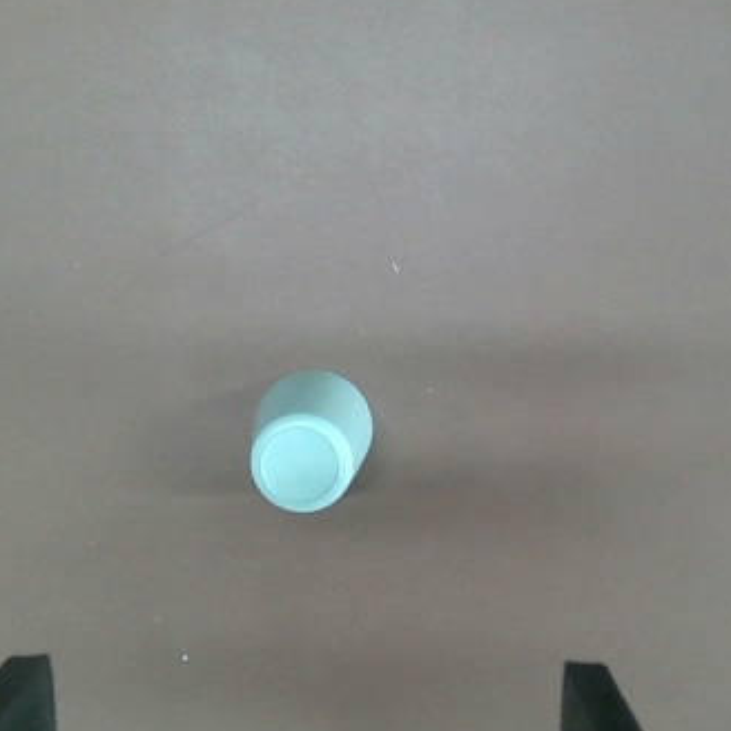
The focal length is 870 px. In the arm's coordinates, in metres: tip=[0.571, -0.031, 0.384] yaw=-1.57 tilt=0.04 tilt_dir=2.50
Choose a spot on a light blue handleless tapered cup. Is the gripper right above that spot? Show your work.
Light blue handleless tapered cup: at (315, 417)
Spot straight below the gripper: (365, 370)
Offset right in the image: about -0.025 m
Offset up in the image: about -0.013 m
Image right, in the arm's axes = (cos(yaw), sin(yaw)) = (cos(-1.57), sin(-1.57)) = (0.001, -1.000)
Image up, in the arm's axes = (-sin(yaw), cos(yaw)) = (1.000, 0.001)
Move = offset right * image right + offset up * image up = -0.025 * (0.001, -1.000) + (-0.013) * (1.000, 0.001) = (-0.013, 0.025) m
Target = tip + move = (0.571, -0.031) + (-0.013, 0.025) = (0.558, -0.006) m
Distance to move = sqrt((-0.013)^2 + 0.025^2) = 0.028 m
Lined up (within 0.02 m)? 0.028 >= 0.02, so no
